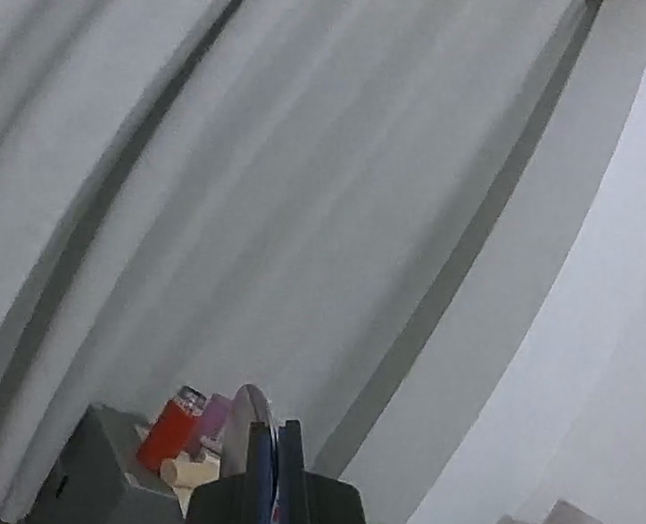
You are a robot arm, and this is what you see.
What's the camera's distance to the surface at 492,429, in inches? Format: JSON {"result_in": 53.7}
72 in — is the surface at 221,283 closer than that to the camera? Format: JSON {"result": true}
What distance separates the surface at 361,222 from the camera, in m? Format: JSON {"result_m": 1.444}
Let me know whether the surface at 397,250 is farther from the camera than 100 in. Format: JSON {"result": false}
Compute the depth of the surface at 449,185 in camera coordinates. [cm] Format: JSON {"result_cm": 157.9}
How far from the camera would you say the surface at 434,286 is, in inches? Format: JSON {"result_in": 65.4}
